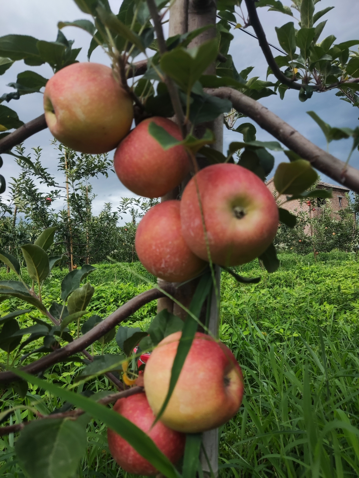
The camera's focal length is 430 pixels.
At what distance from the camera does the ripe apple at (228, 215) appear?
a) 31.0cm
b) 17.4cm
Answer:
a
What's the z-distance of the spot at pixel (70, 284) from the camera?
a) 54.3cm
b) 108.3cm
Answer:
a
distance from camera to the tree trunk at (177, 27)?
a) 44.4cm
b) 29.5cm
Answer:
a
